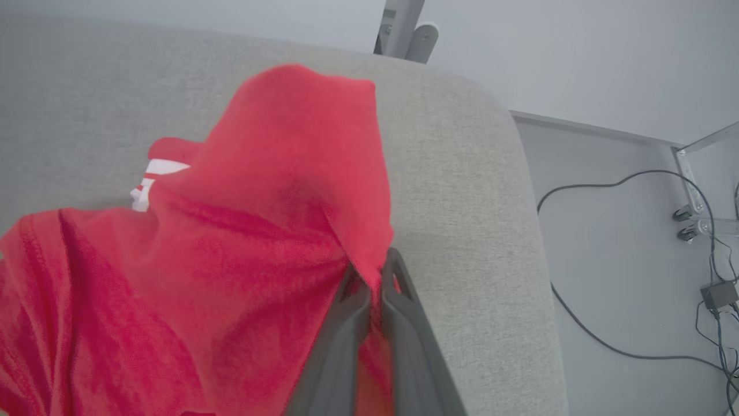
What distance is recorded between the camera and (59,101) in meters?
0.221

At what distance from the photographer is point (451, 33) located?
0.534 metres

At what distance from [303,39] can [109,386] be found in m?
0.473

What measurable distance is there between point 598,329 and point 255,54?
0.821 metres

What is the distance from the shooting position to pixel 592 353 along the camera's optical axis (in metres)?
0.590

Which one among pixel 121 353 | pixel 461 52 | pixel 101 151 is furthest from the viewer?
pixel 461 52

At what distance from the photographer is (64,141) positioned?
209 millimetres

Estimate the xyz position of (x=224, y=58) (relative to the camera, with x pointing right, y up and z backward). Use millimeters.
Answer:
(-142, 148, -274)

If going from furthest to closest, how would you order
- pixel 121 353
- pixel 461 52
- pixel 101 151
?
pixel 461 52
pixel 101 151
pixel 121 353

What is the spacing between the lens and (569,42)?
0.565 meters

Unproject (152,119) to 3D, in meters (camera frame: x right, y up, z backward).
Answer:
(-0.182, 0.075, -0.233)

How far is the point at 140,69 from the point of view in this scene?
25.1cm

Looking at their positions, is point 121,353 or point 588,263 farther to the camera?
point 588,263

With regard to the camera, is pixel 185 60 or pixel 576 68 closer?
pixel 185 60

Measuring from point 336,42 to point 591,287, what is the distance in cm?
74.8

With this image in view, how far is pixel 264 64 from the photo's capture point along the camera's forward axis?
0.889 ft

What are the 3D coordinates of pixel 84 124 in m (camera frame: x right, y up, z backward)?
(-0.229, 0.068, -0.218)

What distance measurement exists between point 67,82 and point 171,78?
3.31 inches

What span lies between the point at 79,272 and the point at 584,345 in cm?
81.0

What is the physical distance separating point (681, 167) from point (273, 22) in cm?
117.2

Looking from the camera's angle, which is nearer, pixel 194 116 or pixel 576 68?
pixel 194 116

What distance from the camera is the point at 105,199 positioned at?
0.200 metres

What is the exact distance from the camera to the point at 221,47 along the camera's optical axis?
268 mm
